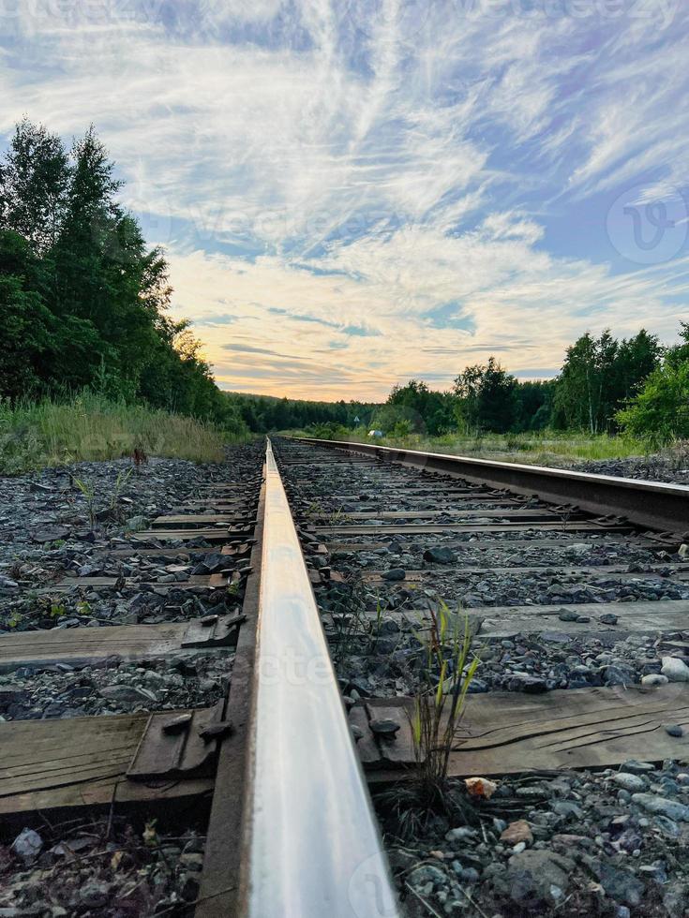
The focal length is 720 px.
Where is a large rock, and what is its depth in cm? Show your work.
Location: (536, 878)
Opposite edges: (496, 884), (573, 871)
Apparent size = sqrt((573 - 496)^2 + (884 - 871)^2) = 78 px
True size ≈ 8.7 cm
Depth = focal length * true size / apparent size = 720 * 8.7 / 78 = 80.3 cm
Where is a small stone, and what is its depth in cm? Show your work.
Location: (127, 694)
Opposite edges: (98, 691), (156, 697)
Apparent size = sqrt((156 - 98)^2 + (697 - 691)^2) = 58 px
True size ≈ 7.3 cm
Depth = focal length * true size / apparent size = 720 * 7.3 / 58 = 90.6 cm
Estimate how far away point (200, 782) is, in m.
0.840
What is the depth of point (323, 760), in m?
0.805
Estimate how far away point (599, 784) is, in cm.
84.7
